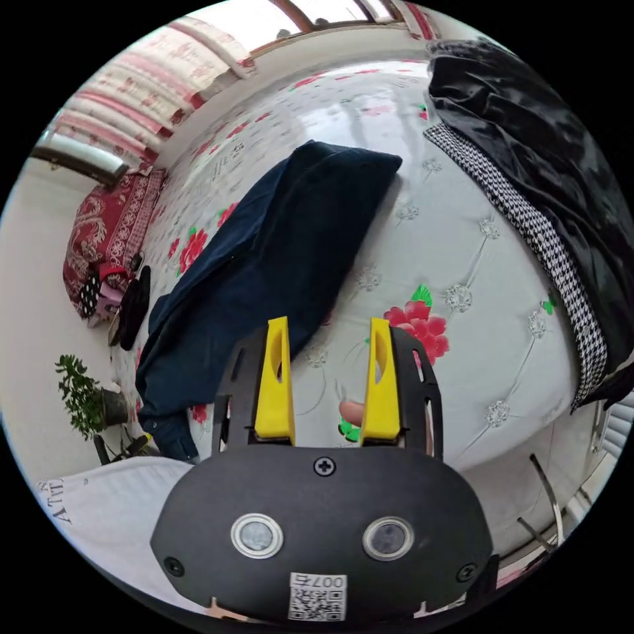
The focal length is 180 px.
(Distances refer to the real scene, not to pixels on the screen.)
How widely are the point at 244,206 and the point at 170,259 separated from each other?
0.497m

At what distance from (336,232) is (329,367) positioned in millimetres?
205

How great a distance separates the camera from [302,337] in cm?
28.8

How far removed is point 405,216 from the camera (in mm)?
259

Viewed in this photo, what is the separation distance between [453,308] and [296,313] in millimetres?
235

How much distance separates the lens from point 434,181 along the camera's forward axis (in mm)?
243

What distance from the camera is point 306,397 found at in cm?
28.4

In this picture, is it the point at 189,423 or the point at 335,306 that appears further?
the point at 189,423

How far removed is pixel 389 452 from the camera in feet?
0.157

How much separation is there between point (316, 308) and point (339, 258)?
0.085m

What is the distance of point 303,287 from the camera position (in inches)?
10.99

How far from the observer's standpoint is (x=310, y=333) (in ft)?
0.955

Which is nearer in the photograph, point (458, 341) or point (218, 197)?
point (458, 341)

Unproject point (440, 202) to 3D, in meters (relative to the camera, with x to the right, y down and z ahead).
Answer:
(0.210, -0.209, 0.237)

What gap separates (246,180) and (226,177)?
0.190m

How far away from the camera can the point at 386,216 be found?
272mm

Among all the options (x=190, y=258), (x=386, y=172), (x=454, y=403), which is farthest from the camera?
(x=190, y=258)

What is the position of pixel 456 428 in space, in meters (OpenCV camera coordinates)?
(0.190, 0.145, 0.189)

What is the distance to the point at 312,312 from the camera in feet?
0.944

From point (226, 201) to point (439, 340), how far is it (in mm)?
691

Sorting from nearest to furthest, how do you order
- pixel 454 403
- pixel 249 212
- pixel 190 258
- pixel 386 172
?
pixel 454 403, pixel 386 172, pixel 249 212, pixel 190 258

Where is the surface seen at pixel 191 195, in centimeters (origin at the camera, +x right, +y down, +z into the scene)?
(-66.5, -66.6, 68.0)

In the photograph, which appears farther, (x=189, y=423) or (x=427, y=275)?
(x=189, y=423)
